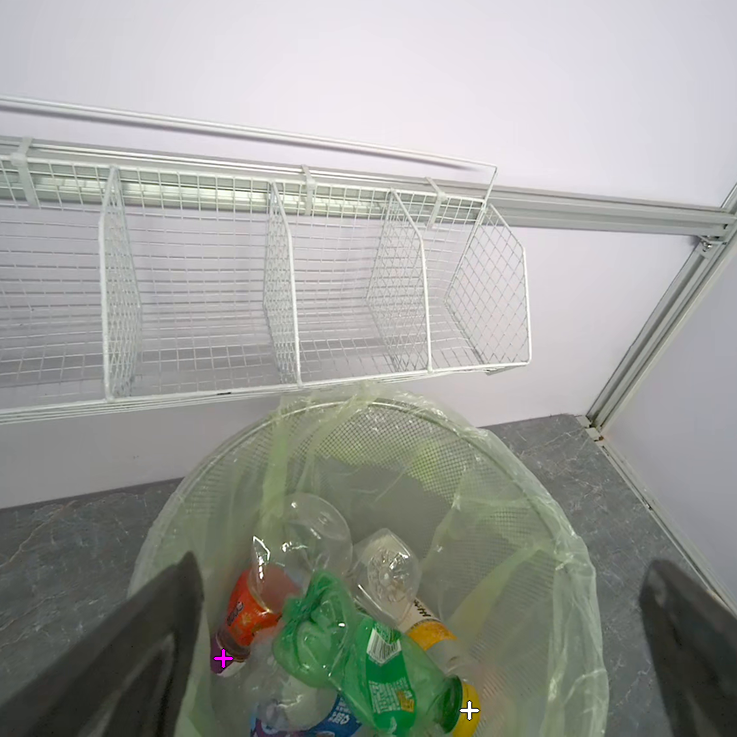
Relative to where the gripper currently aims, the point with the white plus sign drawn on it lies 0.043 m to the right and 0.266 m down.
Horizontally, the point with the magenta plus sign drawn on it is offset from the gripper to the left.
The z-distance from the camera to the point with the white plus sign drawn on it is 0.307 m.
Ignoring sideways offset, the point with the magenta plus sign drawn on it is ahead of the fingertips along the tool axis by 0.141 m.
